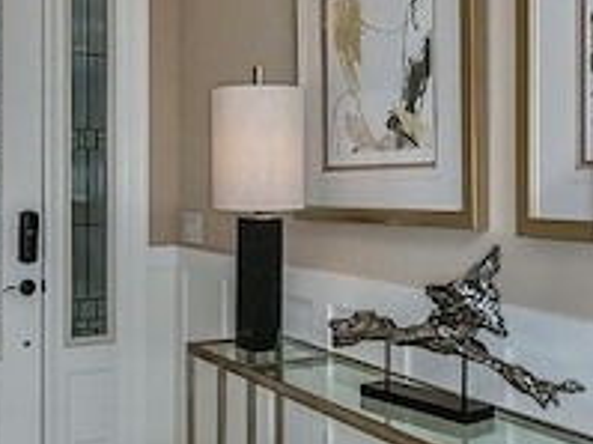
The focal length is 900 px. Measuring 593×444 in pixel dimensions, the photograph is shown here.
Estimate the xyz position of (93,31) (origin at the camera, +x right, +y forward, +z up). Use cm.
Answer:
(-80, 344, 75)

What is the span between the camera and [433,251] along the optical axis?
7.36 feet

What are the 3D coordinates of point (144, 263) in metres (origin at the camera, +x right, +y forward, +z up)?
(-0.61, 3.54, -0.16)

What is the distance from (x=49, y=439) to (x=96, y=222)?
848mm

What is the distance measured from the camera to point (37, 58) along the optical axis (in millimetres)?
3288

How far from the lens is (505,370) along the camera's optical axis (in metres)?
1.81

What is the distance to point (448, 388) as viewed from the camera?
7.20ft

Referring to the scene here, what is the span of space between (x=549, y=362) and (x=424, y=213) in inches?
19.0

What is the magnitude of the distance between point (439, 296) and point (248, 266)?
673 millimetres

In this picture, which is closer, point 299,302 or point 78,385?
point 299,302

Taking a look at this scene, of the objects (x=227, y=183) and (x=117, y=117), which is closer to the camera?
(x=227, y=183)

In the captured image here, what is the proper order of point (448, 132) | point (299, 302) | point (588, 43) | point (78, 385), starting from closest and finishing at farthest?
point (588, 43) < point (448, 132) < point (299, 302) < point (78, 385)

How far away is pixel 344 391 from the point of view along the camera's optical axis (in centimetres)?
215

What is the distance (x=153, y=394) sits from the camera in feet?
11.8

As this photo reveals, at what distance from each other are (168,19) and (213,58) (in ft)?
1.29

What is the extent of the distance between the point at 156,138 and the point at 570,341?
2.10m

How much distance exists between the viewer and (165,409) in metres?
3.63

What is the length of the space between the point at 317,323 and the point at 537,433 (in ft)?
3.24

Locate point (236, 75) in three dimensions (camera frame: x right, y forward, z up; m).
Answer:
(-0.22, 3.14, 0.51)

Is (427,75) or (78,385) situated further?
(78,385)

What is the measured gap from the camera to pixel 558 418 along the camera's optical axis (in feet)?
6.28

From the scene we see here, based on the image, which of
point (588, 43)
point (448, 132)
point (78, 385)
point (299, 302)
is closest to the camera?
point (588, 43)

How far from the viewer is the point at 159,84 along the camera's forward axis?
3557 mm
